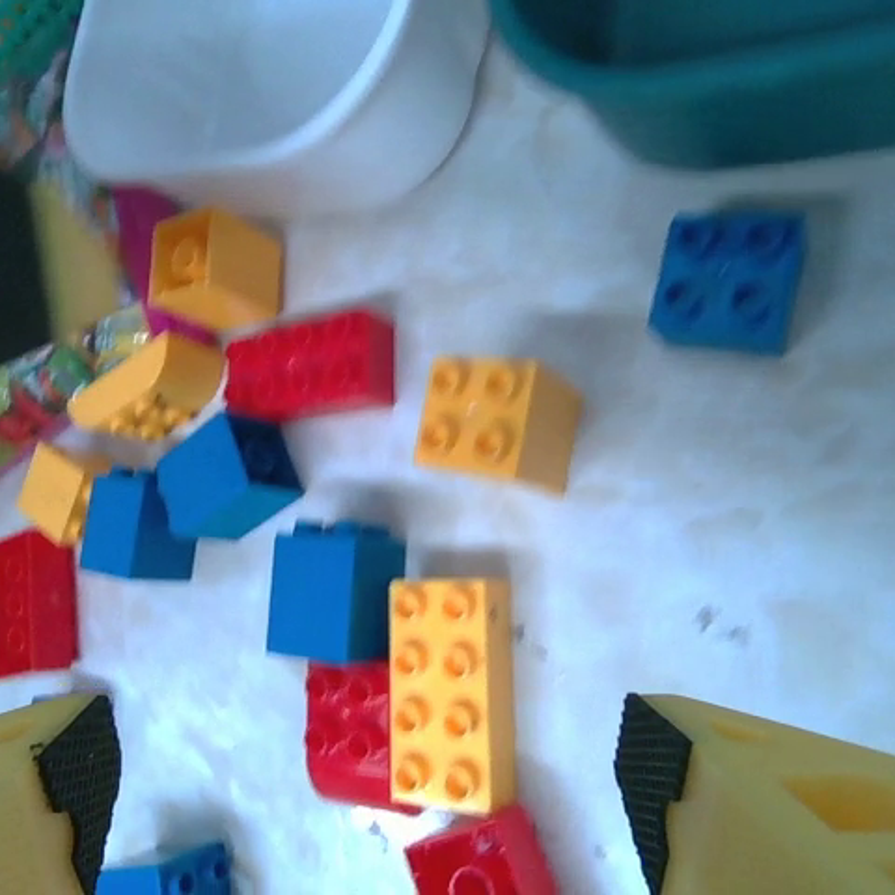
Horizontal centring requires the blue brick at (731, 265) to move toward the left.
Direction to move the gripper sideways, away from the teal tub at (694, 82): left.
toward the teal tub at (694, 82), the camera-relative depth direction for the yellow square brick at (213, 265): closer
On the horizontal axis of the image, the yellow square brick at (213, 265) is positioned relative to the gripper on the left.
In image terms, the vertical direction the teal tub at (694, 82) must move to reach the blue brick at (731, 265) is down.
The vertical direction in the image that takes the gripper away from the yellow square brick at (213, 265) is down.
